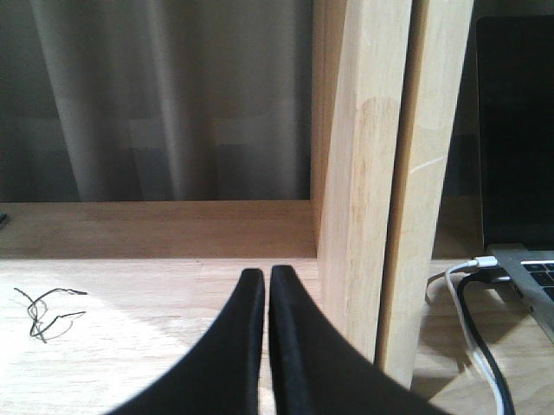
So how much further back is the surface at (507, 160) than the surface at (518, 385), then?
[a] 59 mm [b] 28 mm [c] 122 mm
[c]
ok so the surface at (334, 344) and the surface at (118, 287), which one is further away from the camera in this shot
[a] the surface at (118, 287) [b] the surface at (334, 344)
[a]
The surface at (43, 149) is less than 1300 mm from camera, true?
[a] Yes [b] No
[a]
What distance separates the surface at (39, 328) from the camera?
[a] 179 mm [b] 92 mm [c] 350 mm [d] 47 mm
[c]
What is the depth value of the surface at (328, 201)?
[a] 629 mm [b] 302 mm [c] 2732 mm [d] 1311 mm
[b]
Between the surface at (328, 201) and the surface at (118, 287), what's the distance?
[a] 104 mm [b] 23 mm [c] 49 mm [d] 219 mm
[d]
